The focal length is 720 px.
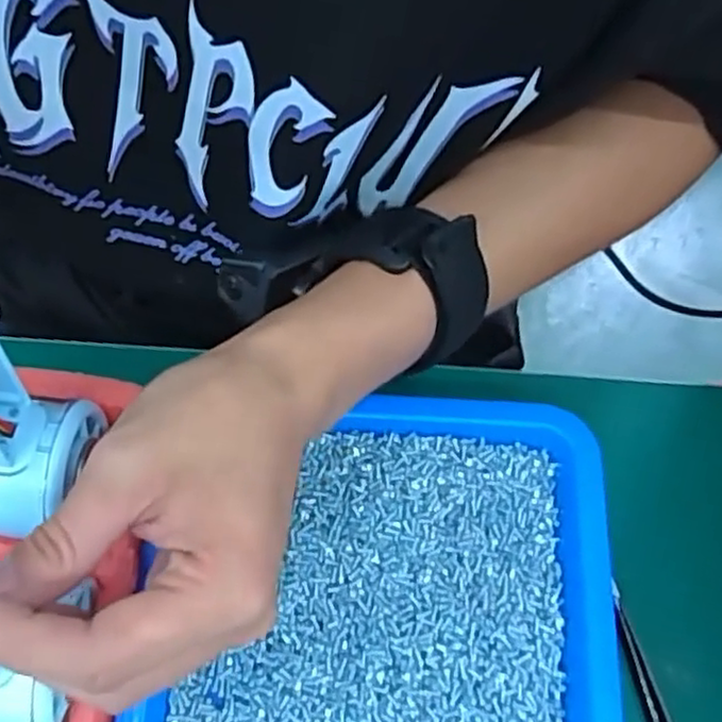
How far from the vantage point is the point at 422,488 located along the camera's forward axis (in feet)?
0.939

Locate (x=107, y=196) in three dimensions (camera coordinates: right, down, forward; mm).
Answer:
(-105, -67, 300)

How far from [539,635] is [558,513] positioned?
0.049 m

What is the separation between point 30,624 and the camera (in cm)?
15.3

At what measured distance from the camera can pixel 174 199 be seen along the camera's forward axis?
0.994ft

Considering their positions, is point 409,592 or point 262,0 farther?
point 409,592

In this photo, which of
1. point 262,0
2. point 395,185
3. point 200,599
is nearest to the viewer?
point 200,599

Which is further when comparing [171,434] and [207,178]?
[207,178]

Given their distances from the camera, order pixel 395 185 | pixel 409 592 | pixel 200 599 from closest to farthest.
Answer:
pixel 200 599, pixel 409 592, pixel 395 185

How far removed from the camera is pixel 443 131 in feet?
0.915

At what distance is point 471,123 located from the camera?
0.276 meters

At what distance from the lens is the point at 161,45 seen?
0.821 feet

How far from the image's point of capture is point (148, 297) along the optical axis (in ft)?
1.194

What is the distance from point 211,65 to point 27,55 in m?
0.063

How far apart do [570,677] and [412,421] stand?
113 mm

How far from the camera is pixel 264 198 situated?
0.289 metres

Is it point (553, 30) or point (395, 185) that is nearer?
point (553, 30)

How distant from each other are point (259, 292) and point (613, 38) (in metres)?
0.135

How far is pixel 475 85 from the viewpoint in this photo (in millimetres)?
262

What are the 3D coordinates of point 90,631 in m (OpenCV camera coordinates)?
(-0.063, 0.062, 0.154)

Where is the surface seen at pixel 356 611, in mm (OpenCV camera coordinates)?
(-2, 97, 266)

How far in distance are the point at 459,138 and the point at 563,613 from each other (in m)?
0.178

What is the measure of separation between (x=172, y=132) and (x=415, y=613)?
0.665ft
